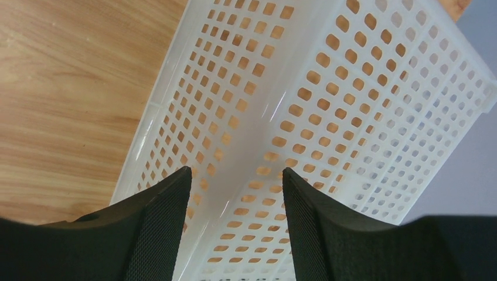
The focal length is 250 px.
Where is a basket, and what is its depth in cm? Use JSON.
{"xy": [337, 89], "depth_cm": 13.9}
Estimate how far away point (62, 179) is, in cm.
19.9
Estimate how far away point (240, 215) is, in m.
0.147
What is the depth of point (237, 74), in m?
0.142
